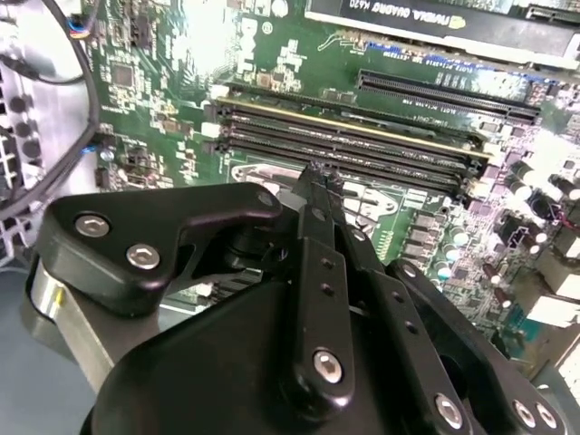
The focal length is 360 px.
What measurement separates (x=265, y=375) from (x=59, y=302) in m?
0.045

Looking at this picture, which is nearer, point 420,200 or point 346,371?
point 346,371

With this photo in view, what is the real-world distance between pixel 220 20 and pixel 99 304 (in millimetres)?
164

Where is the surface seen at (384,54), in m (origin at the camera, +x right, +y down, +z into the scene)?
(0.048, -0.081, 0.180)

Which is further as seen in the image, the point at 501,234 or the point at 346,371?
the point at 501,234

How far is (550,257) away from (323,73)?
0.553 feet

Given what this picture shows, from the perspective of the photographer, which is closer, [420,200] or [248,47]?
[248,47]

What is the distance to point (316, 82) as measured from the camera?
191 mm

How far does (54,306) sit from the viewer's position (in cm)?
7.4

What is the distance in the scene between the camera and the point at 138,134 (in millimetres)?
222

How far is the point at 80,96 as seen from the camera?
0.753 feet

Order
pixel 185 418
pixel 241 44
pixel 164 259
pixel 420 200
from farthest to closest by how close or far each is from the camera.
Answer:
pixel 420 200
pixel 241 44
pixel 164 259
pixel 185 418

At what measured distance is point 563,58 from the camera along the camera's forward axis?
0.365 ft

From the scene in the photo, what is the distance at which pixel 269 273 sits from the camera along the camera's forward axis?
10.9 cm

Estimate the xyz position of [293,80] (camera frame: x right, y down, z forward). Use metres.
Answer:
(0.003, -0.073, 0.193)

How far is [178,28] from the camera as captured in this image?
0.189 meters

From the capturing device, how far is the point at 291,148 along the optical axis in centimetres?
21.0

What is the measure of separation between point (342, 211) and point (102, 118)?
0.169 metres

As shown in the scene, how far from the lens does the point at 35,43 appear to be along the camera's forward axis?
8.53 inches

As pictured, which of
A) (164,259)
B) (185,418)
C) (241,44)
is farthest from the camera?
(241,44)

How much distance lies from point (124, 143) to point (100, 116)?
21mm

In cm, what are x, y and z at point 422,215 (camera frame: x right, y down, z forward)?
(7.9, 0.0, 21.1)

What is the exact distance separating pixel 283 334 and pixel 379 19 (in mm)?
100
